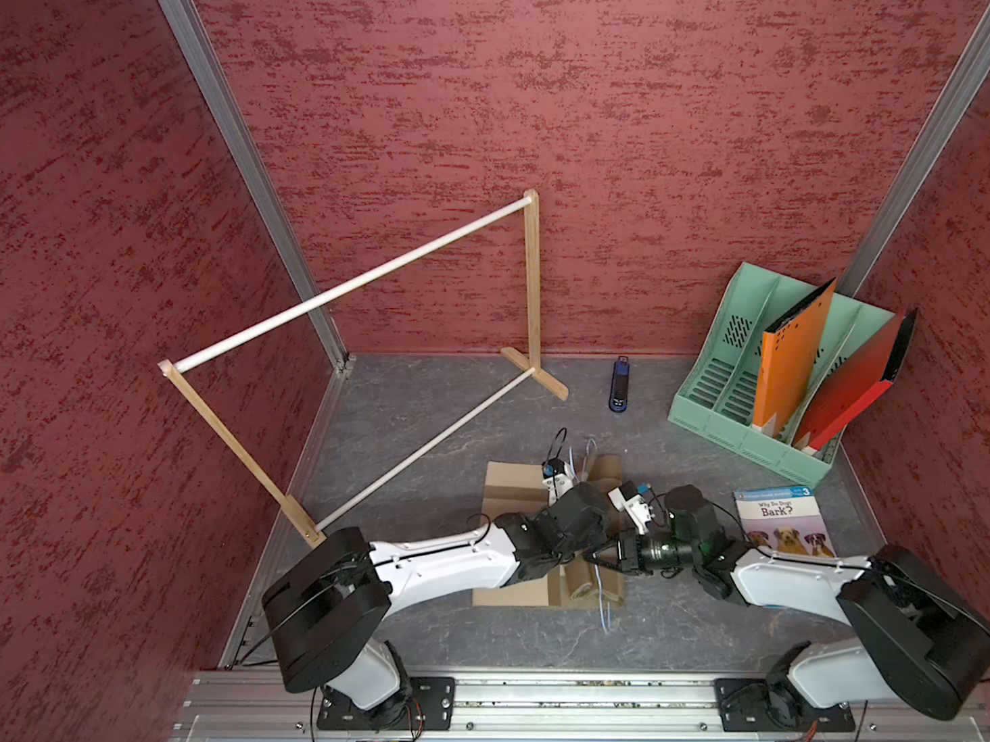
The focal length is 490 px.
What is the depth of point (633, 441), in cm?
107.9
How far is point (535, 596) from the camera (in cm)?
85.2
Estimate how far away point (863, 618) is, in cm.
45.9
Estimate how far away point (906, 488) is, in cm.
93.6
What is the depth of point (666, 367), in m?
1.223
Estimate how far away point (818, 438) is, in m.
0.924
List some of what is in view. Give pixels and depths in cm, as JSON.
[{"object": "green file organizer tray", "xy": [715, 395], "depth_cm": 115.1}, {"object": "aluminium base rail", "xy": [681, 707], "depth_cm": 76.6}, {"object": "red folder", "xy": [891, 341], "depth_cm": 83.6}, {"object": "orange folder", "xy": [787, 353], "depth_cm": 87.2}, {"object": "dark blue small bottle", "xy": [618, 400], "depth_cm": 112.0}, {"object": "wooden clothes rack", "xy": [312, 531], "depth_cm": 89.6}]
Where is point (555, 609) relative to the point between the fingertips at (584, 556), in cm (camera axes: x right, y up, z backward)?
-4.8, -10.3, -3.3
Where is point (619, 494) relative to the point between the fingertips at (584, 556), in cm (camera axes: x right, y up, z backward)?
5.9, 10.3, -0.4
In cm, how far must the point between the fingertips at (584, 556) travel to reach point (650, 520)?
12.5
